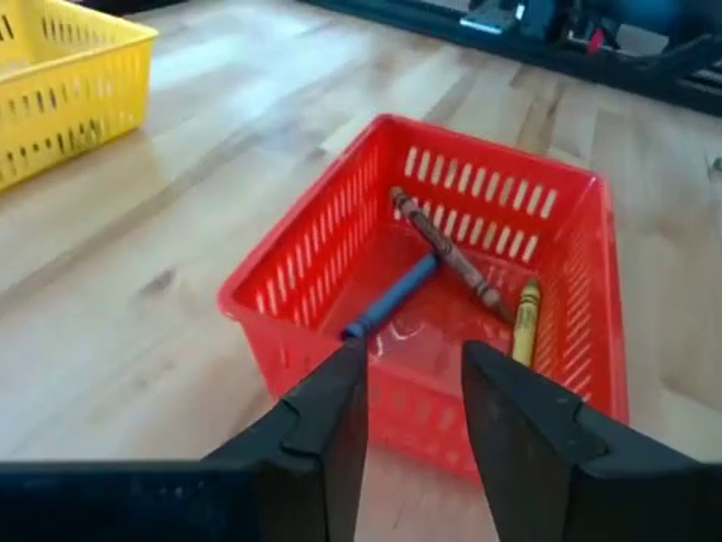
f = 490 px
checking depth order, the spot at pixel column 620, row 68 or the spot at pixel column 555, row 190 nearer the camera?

The spot at pixel column 555, row 190.

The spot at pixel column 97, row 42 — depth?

About 299 mm.

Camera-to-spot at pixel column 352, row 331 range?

About 196 mm.

